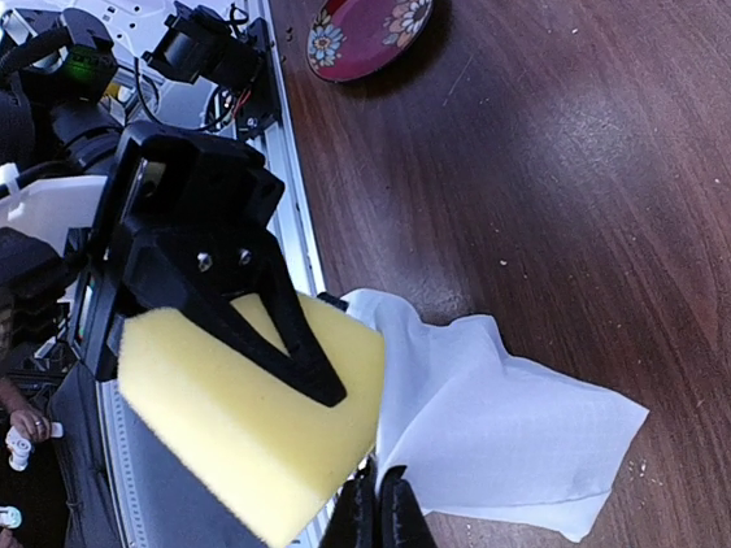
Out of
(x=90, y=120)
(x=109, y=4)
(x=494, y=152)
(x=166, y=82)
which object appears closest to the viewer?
(x=90, y=120)

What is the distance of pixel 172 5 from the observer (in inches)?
14.90

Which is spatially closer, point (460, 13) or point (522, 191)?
point (522, 191)

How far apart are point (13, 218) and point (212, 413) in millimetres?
79

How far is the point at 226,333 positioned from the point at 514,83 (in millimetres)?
298

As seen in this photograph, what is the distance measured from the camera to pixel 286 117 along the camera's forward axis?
465 mm

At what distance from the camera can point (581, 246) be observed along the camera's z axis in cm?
26.9

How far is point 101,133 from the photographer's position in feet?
0.548

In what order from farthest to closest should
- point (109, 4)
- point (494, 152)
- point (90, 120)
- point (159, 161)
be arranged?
point (109, 4) > point (494, 152) > point (90, 120) > point (159, 161)

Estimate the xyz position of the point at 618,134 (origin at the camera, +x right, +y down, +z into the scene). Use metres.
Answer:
(0.175, -0.096, 0.260)

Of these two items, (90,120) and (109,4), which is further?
(109,4)

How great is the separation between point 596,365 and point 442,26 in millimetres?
317

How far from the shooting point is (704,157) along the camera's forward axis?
222 mm

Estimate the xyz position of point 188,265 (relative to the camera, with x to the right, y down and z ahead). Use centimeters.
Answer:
(-5.4, -0.2, 12.7)

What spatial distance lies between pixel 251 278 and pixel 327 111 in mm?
316

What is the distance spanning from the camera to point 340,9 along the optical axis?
1.404 feet

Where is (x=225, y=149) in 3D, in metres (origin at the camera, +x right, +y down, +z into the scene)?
(-0.050, -0.044, 0.148)

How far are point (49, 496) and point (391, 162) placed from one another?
0.997 meters

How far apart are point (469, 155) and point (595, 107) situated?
0.345 ft

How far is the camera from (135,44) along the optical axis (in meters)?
0.376

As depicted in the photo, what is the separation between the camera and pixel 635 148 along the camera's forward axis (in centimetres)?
25.2

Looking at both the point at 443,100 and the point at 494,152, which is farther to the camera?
the point at 443,100

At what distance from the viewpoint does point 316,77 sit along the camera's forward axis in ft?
1.473
